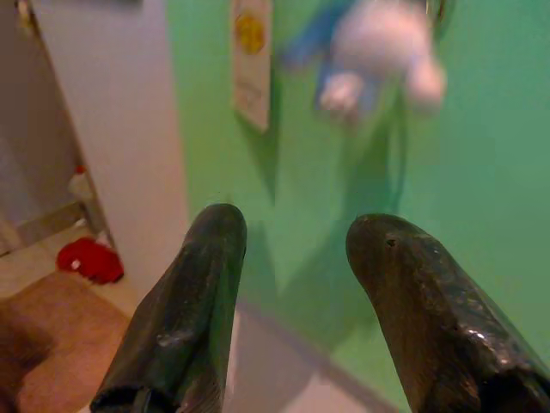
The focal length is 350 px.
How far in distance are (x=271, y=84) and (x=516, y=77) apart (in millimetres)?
126

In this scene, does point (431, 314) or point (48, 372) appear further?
point (48, 372)

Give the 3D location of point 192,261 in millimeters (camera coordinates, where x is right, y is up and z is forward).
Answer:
(-16, -12, 67)

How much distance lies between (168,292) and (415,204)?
153 mm

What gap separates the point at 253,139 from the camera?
245 millimetres

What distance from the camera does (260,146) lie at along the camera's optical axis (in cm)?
24.3

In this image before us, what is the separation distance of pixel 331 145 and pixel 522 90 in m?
0.094

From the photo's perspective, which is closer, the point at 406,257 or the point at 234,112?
the point at 406,257

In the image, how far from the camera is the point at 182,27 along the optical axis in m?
0.242

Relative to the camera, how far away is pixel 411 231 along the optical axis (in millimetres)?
78

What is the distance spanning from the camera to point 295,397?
40.7 centimetres

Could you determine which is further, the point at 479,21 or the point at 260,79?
the point at 260,79

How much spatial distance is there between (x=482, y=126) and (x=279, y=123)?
11.5 centimetres

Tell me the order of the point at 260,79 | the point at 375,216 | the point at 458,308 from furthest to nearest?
the point at 260,79 → the point at 375,216 → the point at 458,308

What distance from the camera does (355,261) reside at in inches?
3.94

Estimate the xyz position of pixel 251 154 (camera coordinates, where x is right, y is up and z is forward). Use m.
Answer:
(-0.017, 0.034, 0.253)

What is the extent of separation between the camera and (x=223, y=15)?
0.211 m

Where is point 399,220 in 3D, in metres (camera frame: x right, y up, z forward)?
(0.031, -0.005, 0.086)

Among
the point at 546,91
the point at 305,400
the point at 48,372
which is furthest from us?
the point at 48,372

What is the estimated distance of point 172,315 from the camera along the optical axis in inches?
2.29

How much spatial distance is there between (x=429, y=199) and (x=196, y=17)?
0.185m

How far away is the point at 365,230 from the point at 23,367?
110.8 centimetres

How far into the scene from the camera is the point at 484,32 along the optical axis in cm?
13.3
